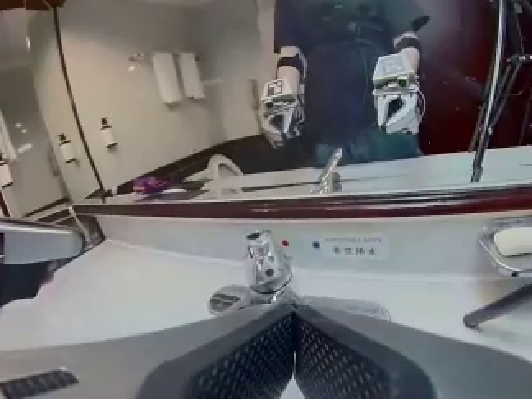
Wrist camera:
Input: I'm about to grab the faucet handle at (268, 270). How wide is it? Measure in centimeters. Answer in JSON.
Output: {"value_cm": 4.9}
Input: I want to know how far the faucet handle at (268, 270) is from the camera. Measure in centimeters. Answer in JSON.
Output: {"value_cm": 26.7}
